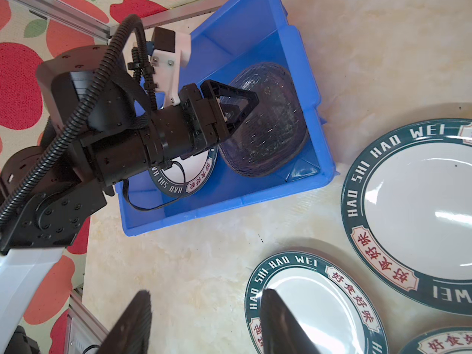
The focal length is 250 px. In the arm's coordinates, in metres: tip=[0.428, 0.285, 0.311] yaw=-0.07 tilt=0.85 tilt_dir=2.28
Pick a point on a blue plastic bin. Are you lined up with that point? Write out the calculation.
Blue plastic bin: at (246, 34)
Going straight down, the gripper lands at: (342, 221)
Offset right in the image ≈ -0.109 m
Offset up in the image ≈ 0.251 m
Image right, in the arm's axes = (cos(yaw), sin(yaw)) = (cos(-0.07), sin(-0.07)) = (0.998, -0.070)
Image up, in the arm's axes = (-sin(yaw), cos(yaw)) = (0.070, 0.998)
Move = offset right × image right + offset up × image up = -0.109 × (0.998, -0.070) + 0.251 × (0.070, 0.998) = (-0.091, 0.258) m
Target = tip + move = (0.428, 0.285) + (-0.091, 0.258) = (0.337, 0.543) m
Length of the move = √((-0.091)² + 0.258²) = 0.274 m
Lined up (within 0.02 m)? 0.274 ≥ 0.02, so no
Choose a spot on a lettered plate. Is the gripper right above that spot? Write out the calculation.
Lettered plate: at (452, 196)
Going straight down, the gripper lands at: (342, 221)
Offset right in the image ≈ 0.101 m
Offset up in the image ≈ 0.029 m
Image right, in the arm's axes = (cos(yaw), sin(yaw)) = (cos(-0.07), sin(-0.07)) = (0.998, -0.070)
Image up, in the arm's axes = (-sin(yaw), cos(yaw)) = (0.070, 0.998)
Move = offset right × image right + offset up × image up = 0.101 × (0.998, -0.070) + 0.029 × (0.070, 0.998) = (0.103, 0.022) m
Target = tip + move = (0.428, 0.285) + (0.103, 0.022) = (0.531, 0.307) m
Length of the move = √(0.103² + 0.022²) = 0.105 m
Lined up (within 0.02 m)? 0.105 ≥ 0.02, so no
